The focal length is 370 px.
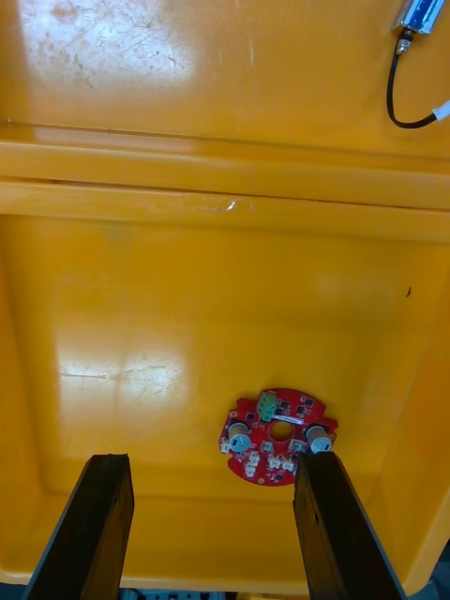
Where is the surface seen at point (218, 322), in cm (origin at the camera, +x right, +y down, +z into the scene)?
(0.2, 2.2, 26.2)

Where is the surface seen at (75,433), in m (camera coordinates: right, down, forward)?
(-0.117, 0.119, 0.305)

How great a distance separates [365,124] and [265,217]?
0.10 m

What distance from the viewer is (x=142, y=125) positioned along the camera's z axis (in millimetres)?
210

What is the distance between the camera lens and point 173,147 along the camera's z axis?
18.1cm

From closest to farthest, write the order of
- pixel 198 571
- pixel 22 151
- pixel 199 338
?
pixel 22 151 < pixel 199 338 < pixel 198 571

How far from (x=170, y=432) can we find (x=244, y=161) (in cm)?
23.2

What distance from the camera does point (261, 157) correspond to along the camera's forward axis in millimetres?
167

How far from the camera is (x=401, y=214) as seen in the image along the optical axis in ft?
0.54

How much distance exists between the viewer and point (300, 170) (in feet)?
0.52

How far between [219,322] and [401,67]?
0.19m

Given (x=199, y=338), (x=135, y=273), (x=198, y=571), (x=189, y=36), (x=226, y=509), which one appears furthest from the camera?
(x=226, y=509)

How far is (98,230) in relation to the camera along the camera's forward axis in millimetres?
235

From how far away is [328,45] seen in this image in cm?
19.5

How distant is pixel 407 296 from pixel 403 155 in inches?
3.76

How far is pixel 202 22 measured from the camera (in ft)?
0.62

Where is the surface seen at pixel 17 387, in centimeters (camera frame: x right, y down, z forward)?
(-15.1, 7.3, 27.7)

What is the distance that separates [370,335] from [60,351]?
0.23 metres

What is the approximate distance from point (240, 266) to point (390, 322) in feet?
0.38

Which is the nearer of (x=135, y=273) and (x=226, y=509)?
(x=135, y=273)

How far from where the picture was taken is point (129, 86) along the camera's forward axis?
20.2cm

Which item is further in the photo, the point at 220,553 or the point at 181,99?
the point at 220,553
